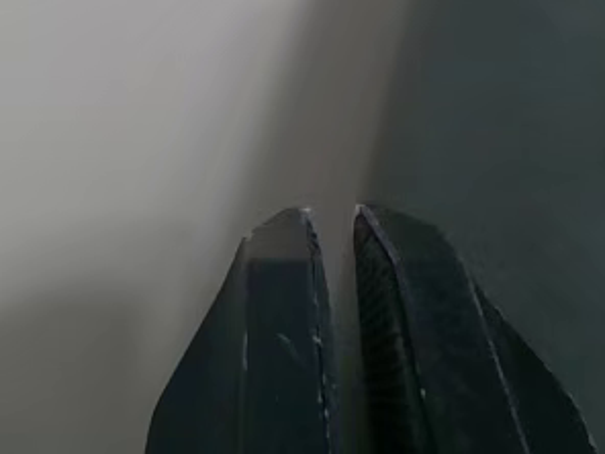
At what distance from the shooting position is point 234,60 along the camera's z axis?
0.15 m

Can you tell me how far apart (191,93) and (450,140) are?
0.05 metres

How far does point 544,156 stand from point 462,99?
16 millimetres

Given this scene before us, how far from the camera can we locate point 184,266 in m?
0.14

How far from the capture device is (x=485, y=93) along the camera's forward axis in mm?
122

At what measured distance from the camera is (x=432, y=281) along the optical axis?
77mm

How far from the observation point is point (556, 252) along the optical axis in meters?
0.10

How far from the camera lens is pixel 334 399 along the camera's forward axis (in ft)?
0.22

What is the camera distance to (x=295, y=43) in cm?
15.8

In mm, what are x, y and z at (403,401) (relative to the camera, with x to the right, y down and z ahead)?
(8, 14, 70)

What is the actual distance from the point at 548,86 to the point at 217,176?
0.06 m

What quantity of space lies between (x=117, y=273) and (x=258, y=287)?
0.06m

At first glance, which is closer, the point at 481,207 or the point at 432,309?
the point at 432,309

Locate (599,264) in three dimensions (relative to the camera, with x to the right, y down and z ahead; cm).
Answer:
(3.7, 0.5, 10.4)

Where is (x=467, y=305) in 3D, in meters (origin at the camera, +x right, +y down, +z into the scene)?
(0.015, 0.007, 0.075)

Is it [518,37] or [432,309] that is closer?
[432,309]

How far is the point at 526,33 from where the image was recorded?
126 millimetres

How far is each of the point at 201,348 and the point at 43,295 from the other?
66 mm

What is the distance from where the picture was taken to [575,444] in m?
0.07
